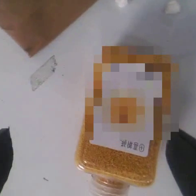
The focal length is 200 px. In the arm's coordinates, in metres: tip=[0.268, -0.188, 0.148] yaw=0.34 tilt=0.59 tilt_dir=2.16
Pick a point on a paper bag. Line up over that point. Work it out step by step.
Paper bag: at (35, 21)
Spot straight below the gripper: (101, 138)
Offset right in the image ≈ -0.077 m
Offset up in the image ≈ 0.133 m
Image right, in the arm's axes = (cos(yaw), sin(yaw)) = (cos(0.34), sin(0.34)) = (0.943, 0.333)
Image up, in the arm's axes = (-sin(yaw), cos(yaw)) = (-0.333, 0.943)
Move = offset right × image right + offset up × image up = -0.077 × (0.943, 0.333) + 0.133 × (-0.333, 0.943) = (-0.117, 0.100) m
New position = tip + move = (0.268, -0.188) + (-0.117, 0.100) = (0.151, -0.088) m
Length of the move = √((-0.117)² + 0.100²) = 0.154 m
Lined up already (within 0.02 m)? 0.154 ≥ 0.02, so no
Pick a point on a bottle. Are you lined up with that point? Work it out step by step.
Bottle: at (124, 123)
Spot straight below the gripper: (101, 138)
Offset right in the image ≈ 0.023 m
Offset up in the image ≈ 0.014 m
Image right, in the arm's axes = (cos(yaw), sin(yaw)) = (cos(0.34), sin(0.34)) = (0.943, 0.333)
Image up, in the arm's axes = (-sin(yaw), cos(yaw)) = (-0.333, 0.943)
Move = offset right × image right + offset up × image up = 0.023 × (0.943, 0.333) + 0.014 × (-0.333, 0.943) = (0.017, 0.021) m
New position = tip + move = (0.268, -0.188) + (0.017, 0.021) = (0.285, -0.167) m
Length of the move = √(0.017² + 0.021²) = 0.027 m
Lined up (within 0.02 m)? 0.027 ≥ 0.02, so no
